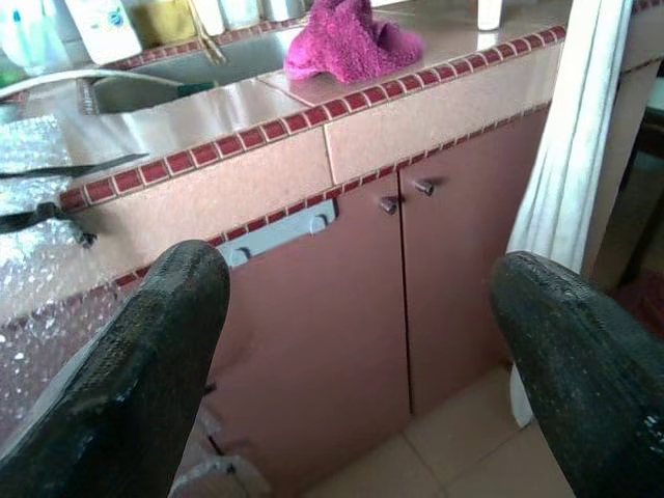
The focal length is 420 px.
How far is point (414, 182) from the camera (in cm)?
51.6
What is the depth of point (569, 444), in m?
0.07
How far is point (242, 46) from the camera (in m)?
0.76
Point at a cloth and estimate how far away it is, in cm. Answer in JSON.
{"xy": [349, 43], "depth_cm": 37.5}
